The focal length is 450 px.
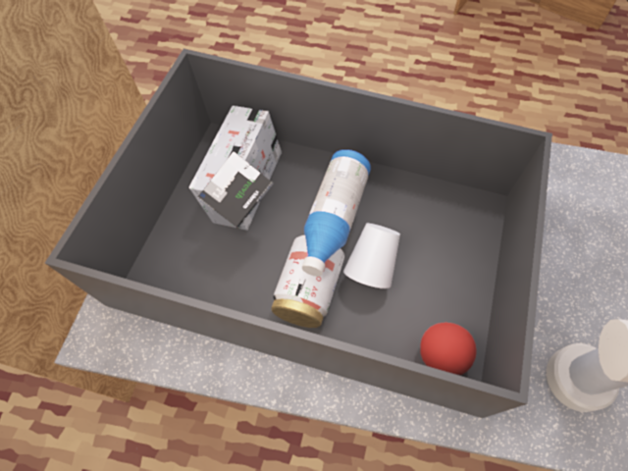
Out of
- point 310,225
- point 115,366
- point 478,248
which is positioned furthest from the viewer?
point 478,248

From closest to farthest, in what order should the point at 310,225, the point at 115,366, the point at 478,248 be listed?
the point at 310,225 → the point at 115,366 → the point at 478,248

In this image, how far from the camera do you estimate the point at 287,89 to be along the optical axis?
2.453ft

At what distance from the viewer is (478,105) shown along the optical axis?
5.650 ft

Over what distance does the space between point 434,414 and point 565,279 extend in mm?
321

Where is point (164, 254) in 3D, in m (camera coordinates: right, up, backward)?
(-0.249, -0.032, -0.773)

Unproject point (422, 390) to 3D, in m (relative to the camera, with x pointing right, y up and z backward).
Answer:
(0.143, -0.204, -0.586)

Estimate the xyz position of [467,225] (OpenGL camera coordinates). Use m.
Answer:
(0.270, 0.018, -0.777)

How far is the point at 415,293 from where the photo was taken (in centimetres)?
72.4

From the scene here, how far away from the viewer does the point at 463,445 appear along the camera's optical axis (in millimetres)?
622

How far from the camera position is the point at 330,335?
0.699 m

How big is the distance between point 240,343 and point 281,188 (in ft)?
0.948

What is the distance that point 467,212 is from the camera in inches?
31.07

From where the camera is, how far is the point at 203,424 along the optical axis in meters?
1.240

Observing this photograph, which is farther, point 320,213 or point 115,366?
point 115,366

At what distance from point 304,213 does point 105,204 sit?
31.1cm

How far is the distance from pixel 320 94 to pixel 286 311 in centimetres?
35.0

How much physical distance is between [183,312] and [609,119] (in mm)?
1783

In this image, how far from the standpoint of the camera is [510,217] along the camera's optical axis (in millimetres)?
736

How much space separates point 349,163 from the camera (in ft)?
2.217

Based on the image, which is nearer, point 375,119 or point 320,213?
point 320,213

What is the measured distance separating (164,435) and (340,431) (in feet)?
1.542
